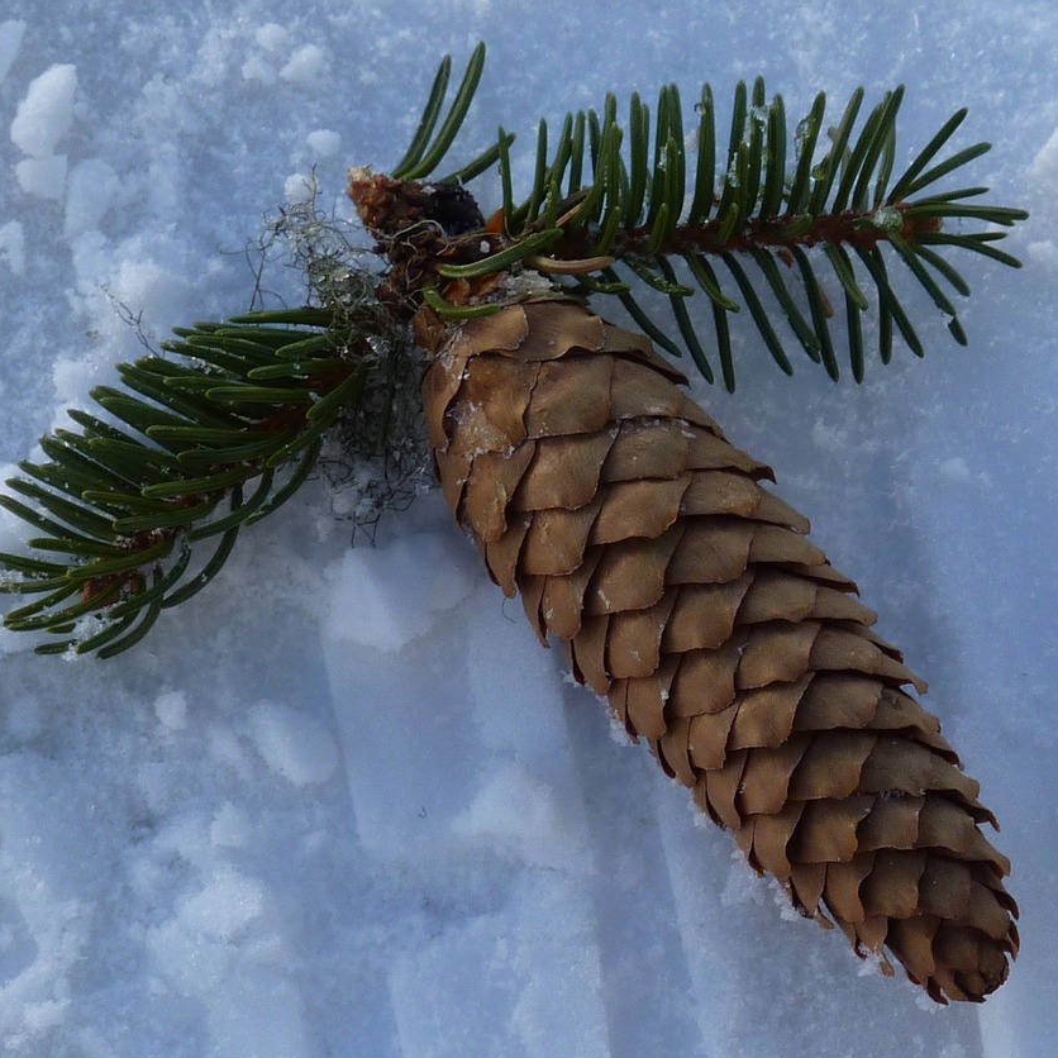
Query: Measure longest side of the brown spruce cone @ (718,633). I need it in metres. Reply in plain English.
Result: About 0.120 m.
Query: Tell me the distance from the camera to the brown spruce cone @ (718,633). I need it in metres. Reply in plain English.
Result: Depth: 0.329 m.
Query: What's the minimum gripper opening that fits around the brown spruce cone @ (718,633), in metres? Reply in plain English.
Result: Around 0.035 m across.
